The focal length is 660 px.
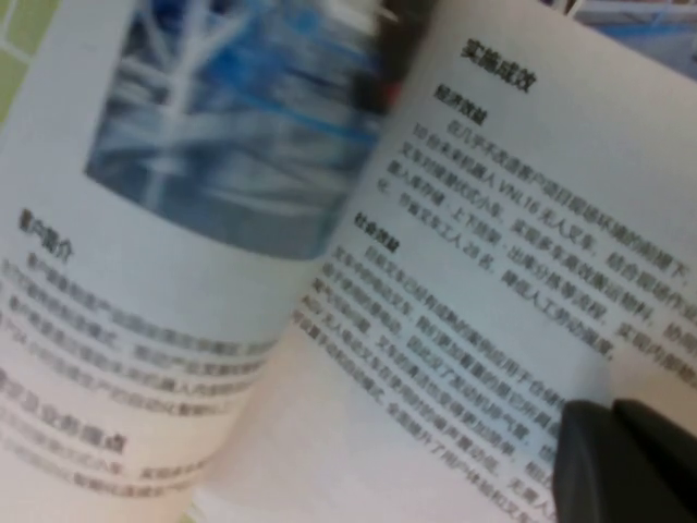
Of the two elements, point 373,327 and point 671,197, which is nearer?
point 671,197

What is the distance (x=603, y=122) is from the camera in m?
0.128

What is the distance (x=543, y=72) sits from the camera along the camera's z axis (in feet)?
0.432

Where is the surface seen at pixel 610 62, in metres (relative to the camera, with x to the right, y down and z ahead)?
(0.050, -0.041, 0.128)

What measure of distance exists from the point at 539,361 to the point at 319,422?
5.1 centimetres

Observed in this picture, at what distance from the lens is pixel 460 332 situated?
5.46 inches

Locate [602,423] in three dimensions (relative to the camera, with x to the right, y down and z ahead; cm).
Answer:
(4.0, 2.3, 10.5)

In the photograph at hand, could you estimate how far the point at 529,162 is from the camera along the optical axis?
5.24 inches

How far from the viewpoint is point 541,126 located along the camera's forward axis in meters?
0.132

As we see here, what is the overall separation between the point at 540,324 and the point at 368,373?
39 millimetres

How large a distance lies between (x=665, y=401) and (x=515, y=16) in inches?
3.16

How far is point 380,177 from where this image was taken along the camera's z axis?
0.143 m

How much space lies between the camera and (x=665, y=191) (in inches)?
4.89

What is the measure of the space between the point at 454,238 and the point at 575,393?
39 millimetres

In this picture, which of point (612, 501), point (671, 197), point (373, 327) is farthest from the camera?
point (373, 327)

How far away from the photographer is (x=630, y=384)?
0.416 ft

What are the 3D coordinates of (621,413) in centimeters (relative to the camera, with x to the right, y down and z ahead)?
(4.5, 2.3, 11.0)

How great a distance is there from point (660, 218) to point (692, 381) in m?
0.031

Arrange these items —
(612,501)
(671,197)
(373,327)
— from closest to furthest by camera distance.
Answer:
(612,501), (671,197), (373,327)

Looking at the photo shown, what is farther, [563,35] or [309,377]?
[309,377]

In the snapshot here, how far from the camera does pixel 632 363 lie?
0.416ft

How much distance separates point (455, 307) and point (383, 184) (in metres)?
0.031
